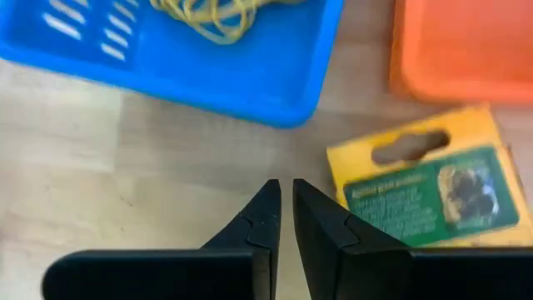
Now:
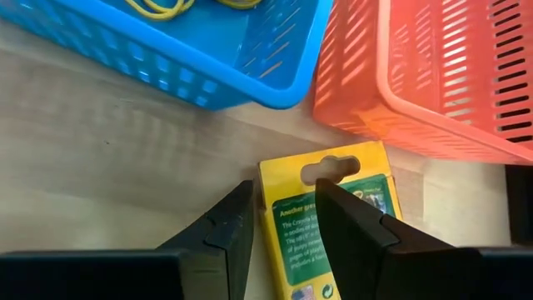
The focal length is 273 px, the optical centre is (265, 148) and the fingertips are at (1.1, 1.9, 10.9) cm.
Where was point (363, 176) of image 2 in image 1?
[455, 150]
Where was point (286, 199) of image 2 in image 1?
[356, 182]
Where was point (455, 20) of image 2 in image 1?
out of view
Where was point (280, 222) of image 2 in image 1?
[352, 204]
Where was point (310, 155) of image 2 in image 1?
[383, 135]
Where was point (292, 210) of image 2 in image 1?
[364, 191]
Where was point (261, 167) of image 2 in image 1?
[328, 153]
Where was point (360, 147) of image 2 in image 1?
[450, 117]
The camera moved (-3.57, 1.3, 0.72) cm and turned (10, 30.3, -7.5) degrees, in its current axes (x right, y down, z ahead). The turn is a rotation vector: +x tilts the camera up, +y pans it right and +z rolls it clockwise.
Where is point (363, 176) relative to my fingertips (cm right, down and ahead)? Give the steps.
In image 1: (455, 150)
Lens distortion: small
With the camera's turn undone = (455, 150) rotated by (-10, -30.3, 7.5) degrees = (284, 207)
Shift in x = 284 - 363 = -79 px
Pixels from centre = 284 - 265 = 19 px
Depth = (focal length * move right - pixels from centre * move ahead) / shift = (273 * (-3.57) - 19 * 0.72) / (-79) = (-974.61 - 13.68) / (-79) = -988.29 / (-79) = 12.5 cm
Right of the camera = (x - centre x) * depth / focal length = (363 - 265) * 12.5 / 273 = 4.5 cm
Down from the camera = (y - centre y) * depth / focal length = (176 - 148) * 12.5 / 273 = 1.3 cm
Offset = (right, down, depth) - fingertips = (4.5, 1.3, 12.5) - (1.1, 1.9, 10.9) = (3.4, -0.6, 1.6) cm
Between the fingers? no
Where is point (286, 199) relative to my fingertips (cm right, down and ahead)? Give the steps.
In image 1: (356, 182)
Lens distortion: small
With the camera's turn undone = (356, 182) rotated by (-10, -30.3, 7.5) degrees = (200, 234)
Shift in x = 200 - 286 = -86 px
Pixels from centre = 200 - 265 = -65 px
Depth = (focal length * move right - pixels from centre * move ahead) / shift = (273 * (-3.57) - (-65) * 0.72) / (-86) = (-974.61 - (-46.8)) / (-86) = -927.81 / (-86) = 10.8 cm
Right of the camera = (x - centre x) * depth / focal length = (286 - 265) * 10.8 / 273 = 0.8 cm
Down from the camera = (y - centre y) * depth / focal length = (199 - 148) * 10.8 / 273 = 2.0 cm
Offset = (right, down, depth) - fingertips = (0.8, 2.0, 10.8) - (1.1, 1.9, 10.9) = (-0.3, 0.1, -0.1) cm
Between the fingers? yes
